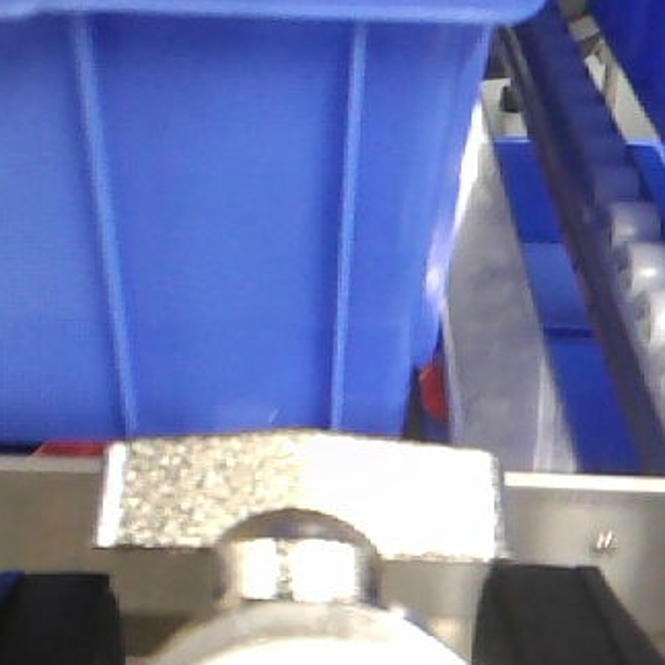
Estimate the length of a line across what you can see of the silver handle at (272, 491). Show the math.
Real size: about 4.2 cm
Edges: (104, 484), (499, 501)
Size in the image = sqrt((499 - 104)^2 + (501 - 484)^2) = 395 px
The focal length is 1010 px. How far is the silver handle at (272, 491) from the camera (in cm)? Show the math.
Distance from the camera = focal length * real size / size in the image = 1010 * 4.2 / 395 = 10.7 cm
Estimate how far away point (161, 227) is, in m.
0.289
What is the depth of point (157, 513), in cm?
10.3
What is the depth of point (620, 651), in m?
0.097
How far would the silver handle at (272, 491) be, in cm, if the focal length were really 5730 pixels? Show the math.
Distance from the camera = focal length * real size / size in the image = 5730 * 4.2 / 395 = 60.9 cm
